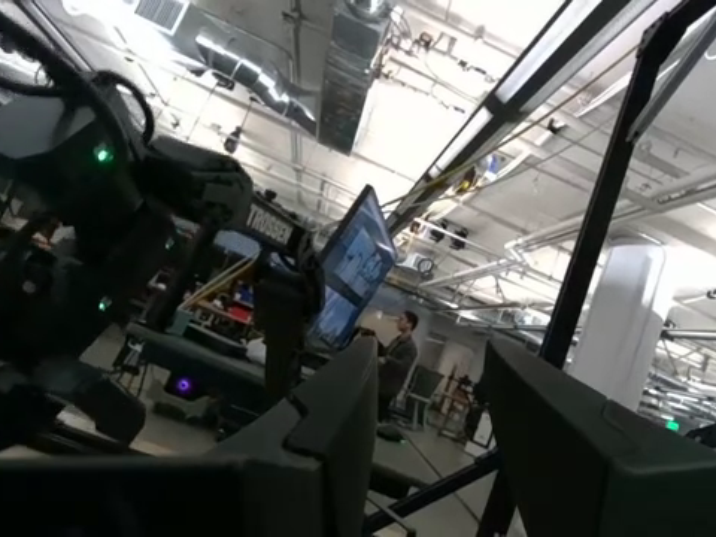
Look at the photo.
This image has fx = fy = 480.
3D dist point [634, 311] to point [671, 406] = 6.7ft
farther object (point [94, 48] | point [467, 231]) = Point [467, 231]
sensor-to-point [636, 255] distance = 11.3ft
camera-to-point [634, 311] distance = 10.8ft
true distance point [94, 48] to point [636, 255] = 15.0ft
